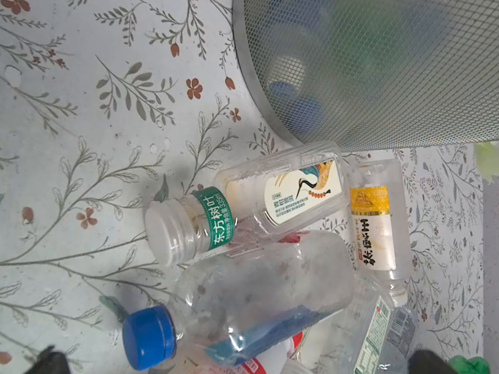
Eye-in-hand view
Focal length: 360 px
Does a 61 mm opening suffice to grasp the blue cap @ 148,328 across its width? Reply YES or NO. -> YES
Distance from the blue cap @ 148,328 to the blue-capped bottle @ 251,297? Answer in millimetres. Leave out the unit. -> 65
